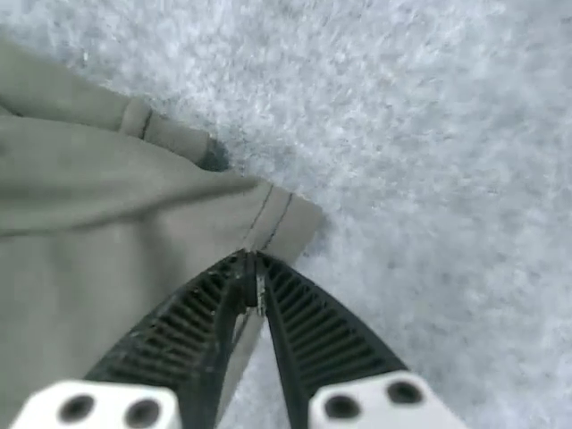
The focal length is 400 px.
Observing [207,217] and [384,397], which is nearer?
[384,397]

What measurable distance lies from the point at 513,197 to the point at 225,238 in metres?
0.105

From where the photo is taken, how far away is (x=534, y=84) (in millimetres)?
134

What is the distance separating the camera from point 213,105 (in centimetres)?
13.2

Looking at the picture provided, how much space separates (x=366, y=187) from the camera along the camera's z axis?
0.144 meters

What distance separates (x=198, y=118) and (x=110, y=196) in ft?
0.136

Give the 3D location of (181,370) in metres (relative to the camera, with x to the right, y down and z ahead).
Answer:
(-0.020, 0.033, 0.084)

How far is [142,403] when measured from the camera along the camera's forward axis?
0.240 feet

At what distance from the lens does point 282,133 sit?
0.136 meters

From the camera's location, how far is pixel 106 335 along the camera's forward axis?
0.157m

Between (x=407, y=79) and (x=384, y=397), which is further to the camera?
(x=407, y=79)

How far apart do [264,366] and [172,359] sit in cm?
8.8

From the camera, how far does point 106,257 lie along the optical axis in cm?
15.1

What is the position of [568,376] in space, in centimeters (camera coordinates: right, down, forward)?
(12.6, 7.4, 17.7)

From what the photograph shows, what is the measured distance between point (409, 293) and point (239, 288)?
74 mm

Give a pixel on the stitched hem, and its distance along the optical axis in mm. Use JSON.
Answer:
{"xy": [276, 215], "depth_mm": 144}

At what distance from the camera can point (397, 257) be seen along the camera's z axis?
0.154 metres

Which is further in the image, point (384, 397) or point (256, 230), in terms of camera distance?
point (256, 230)
